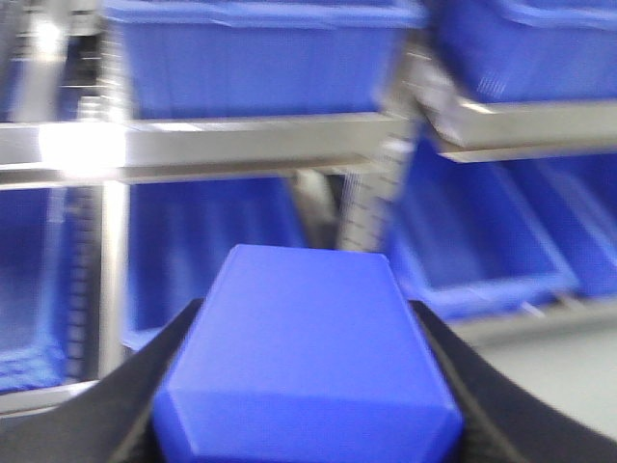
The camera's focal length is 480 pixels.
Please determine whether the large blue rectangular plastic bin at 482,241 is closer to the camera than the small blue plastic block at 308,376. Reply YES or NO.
NO

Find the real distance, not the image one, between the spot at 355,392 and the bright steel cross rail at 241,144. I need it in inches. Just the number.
24.1

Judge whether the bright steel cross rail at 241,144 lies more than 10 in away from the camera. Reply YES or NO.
YES

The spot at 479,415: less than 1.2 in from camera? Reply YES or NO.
NO

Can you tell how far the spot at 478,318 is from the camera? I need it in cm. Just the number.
112.4

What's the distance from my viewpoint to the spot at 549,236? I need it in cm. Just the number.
123.6

